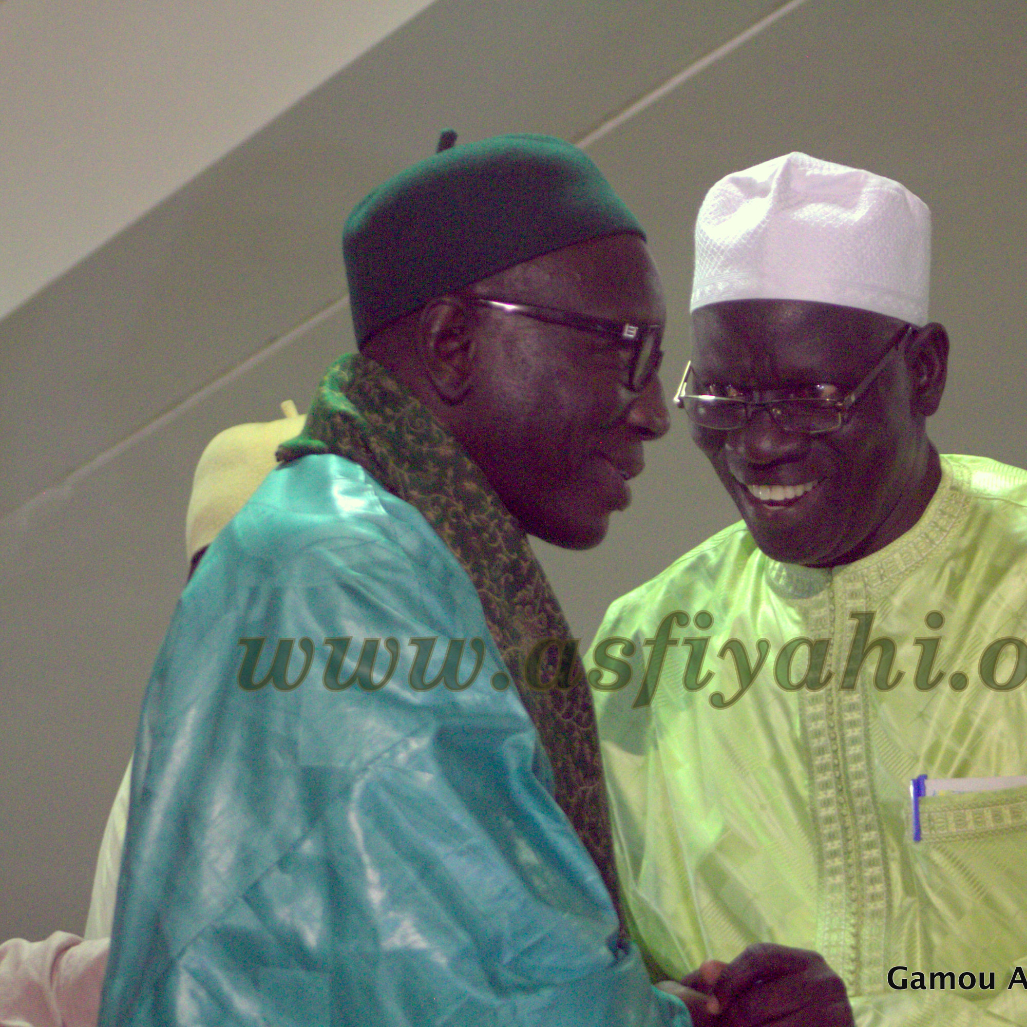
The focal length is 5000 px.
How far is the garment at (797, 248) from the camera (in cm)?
358.0
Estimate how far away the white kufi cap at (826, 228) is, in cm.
358.0
